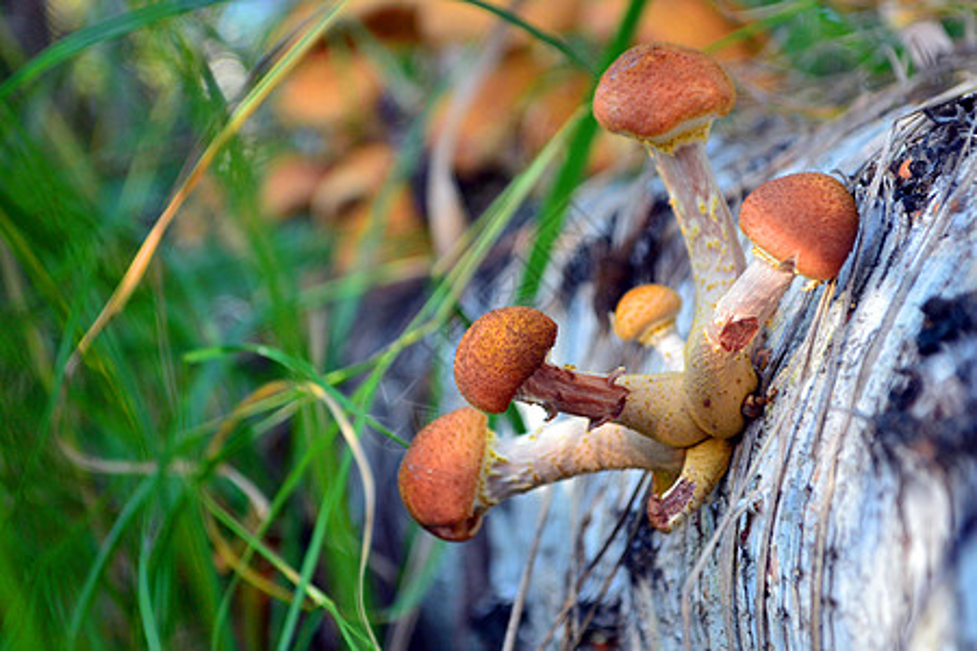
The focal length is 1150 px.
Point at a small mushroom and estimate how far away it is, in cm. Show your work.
Position in the image: (509, 465)
Edges: (398, 482), (684, 452)
Size in pixels = √((684 - 398)² + (482 - 452)²) = 288 px
Real size ≈ 5.2 cm
Depth = focal length · real size / size in pixels = 1150 · 5.2 / 288 = 20.8 cm
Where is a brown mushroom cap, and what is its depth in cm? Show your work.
Position in the image: (663, 94)
Edges: (593, 98), (734, 90)
Size in pixels = √((734 - 593)² + (98 - 90)²) = 141 px
Real size ≈ 2.4 cm
Depth = focal length · real size / size in pixels = 1150 · 2.4 / 141 = 19.6 cm
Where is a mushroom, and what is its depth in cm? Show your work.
Position in the image: (702, 213)
Edges: (654, 44), (732, 435)
Size in pixels = √((732 - 654)² + (435 - 44)²) = 399 px
Real size ≈ 6.8 cm
Depth = focal length · real size / size in pixels = 1150 · 6.8 / 399 = 19.6 cm
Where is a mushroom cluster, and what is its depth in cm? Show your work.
Position in the image: (622, 400)
Edges: (465, 539), (734, 96)
Size in pixels = √((734 - 465)² + (539 - 96)²) = 518 px
Real size ≈ 9.0 cm
Depth = focal length · real size / size in pixels = 1150 · 9.0 / 518 = 20.0 cm
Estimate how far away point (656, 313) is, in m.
0.223
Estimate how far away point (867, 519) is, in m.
0.169
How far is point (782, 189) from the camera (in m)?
0.189
